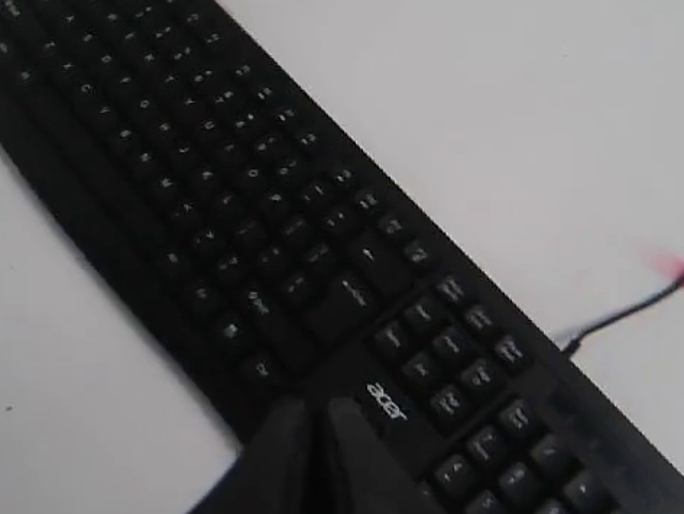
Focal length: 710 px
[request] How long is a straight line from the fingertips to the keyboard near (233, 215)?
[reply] 250 mm
